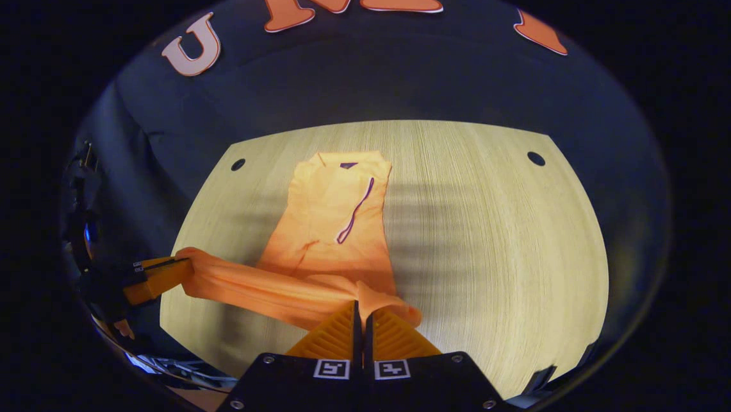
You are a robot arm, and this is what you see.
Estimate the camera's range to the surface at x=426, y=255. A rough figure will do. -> Approx. 30 cm.
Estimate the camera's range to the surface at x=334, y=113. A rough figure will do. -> Approx. 52 cm.
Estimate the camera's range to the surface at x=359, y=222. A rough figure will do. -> Approx. 34 cm.
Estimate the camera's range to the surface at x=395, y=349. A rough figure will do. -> Approx. 8 cm.
